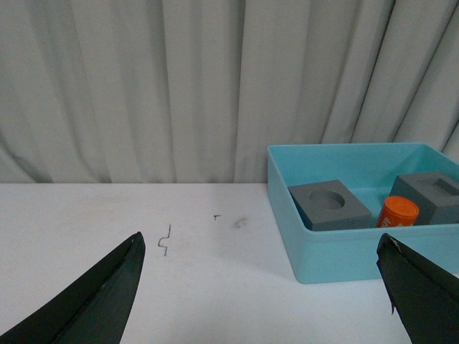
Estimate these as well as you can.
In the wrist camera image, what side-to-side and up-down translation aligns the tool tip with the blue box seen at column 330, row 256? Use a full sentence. Move 11.8 cm to the right and 19.5 cm down to align with the blue box seen at column 330, row 256.
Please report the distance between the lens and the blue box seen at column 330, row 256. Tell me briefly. 35.6 cm or so.
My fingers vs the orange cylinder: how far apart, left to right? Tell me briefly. Approximately 22.5 cm to the right.
